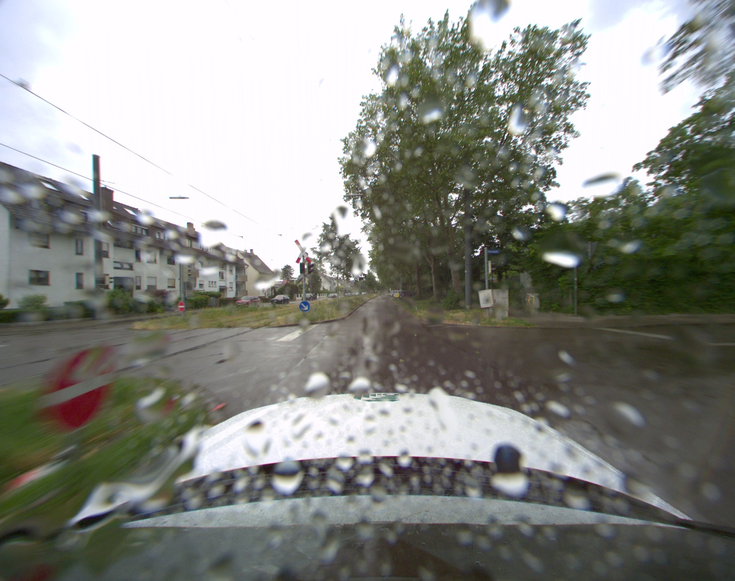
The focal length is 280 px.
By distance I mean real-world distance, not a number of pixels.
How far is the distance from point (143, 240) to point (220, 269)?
15.3m

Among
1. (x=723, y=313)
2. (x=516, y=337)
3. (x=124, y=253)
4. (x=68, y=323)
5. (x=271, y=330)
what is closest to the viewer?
(x=516, y=337)

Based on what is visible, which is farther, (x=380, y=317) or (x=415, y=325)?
(x=380, y=317)

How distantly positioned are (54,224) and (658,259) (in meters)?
38.6

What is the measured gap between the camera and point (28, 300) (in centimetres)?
1724

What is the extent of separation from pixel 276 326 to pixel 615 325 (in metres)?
14.7

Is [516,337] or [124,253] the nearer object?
[516,337]

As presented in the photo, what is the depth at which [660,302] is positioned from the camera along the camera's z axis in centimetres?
1319

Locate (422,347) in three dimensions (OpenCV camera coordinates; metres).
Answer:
(1.35, 1.59, 7.52)

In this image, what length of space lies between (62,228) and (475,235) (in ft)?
106

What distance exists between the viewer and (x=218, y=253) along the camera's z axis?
44599mm

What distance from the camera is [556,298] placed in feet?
48.5

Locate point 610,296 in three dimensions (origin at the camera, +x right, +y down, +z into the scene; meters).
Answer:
(11.39, 0.34, 13.18)

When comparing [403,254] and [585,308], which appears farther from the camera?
[403,254]

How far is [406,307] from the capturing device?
87.6 ft

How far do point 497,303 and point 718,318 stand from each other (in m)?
8.52

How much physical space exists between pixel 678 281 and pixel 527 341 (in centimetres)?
1143

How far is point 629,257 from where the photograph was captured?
41.0 feet

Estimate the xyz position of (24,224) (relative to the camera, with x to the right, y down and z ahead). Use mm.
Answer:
(-24415, -4443, 19284)

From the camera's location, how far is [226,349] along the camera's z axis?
789 cm

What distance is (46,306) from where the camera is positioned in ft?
59.3

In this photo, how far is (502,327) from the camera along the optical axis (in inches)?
480

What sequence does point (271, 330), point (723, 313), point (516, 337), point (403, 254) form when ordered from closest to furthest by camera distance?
point (516, 337) < point (271, 330) < point (723, 313) < point (403, 254)
